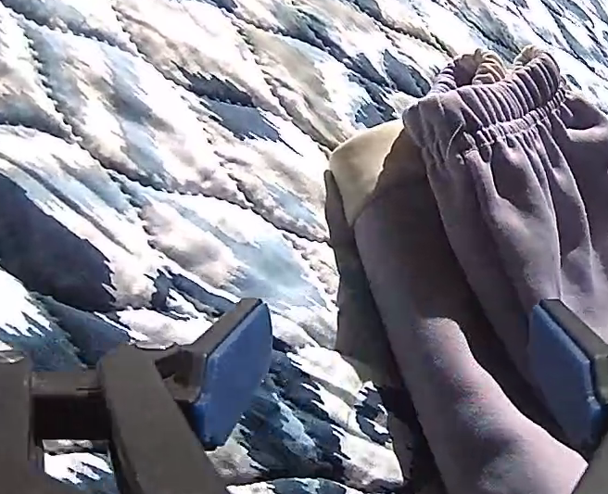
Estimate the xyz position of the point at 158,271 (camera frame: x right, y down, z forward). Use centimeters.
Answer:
(-4.2, 0.8, 19.9)

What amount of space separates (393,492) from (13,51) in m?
0.181

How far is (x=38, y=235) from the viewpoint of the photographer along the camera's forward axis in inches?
7.04

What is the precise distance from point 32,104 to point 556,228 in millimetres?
192

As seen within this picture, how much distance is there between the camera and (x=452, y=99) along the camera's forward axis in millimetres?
236

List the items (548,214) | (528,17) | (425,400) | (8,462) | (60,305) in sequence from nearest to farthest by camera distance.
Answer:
(8,462)
(60,305)
(425,400)
(548,214)
(528,17)

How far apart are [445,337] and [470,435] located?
34 millimetres

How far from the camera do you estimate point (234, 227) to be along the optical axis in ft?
0.723

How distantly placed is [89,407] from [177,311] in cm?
10.2

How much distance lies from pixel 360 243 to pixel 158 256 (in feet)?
0.252

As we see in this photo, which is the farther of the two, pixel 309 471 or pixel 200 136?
pixel 200 136

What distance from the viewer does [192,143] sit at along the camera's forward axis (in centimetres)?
22.5

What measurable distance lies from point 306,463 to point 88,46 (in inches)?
5.78

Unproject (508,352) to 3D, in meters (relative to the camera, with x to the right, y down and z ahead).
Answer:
(0.071, 0.038, 0.234)

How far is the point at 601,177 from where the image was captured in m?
0.289

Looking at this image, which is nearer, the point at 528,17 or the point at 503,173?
the point at 503,173

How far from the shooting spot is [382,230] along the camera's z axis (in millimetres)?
243

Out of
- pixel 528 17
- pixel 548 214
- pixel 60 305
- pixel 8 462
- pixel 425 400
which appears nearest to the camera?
pixel 8 462

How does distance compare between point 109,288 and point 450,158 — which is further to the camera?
point 450,158

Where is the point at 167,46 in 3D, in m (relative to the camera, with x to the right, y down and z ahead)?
(-0.049, -0.069, 0.234)

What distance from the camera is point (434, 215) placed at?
0.247 meters

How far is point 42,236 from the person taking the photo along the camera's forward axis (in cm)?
18.0

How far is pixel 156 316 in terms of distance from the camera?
0.633 feet
